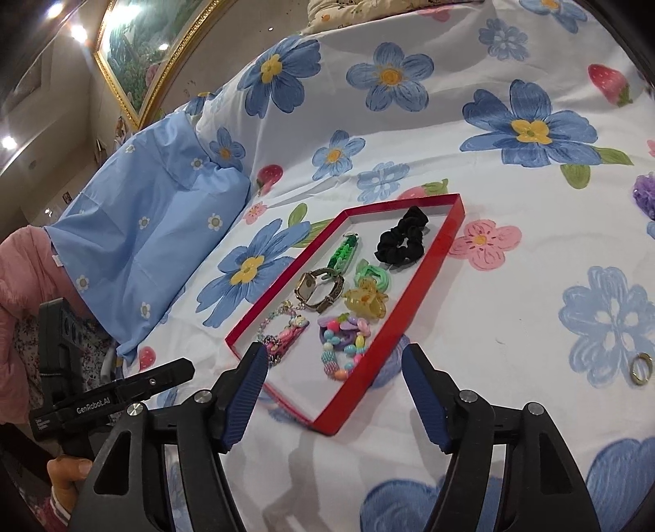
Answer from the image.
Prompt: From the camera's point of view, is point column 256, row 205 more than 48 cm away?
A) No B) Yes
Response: B

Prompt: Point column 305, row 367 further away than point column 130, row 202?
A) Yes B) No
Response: B

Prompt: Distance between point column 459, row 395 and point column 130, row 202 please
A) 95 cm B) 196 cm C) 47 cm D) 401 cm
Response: A

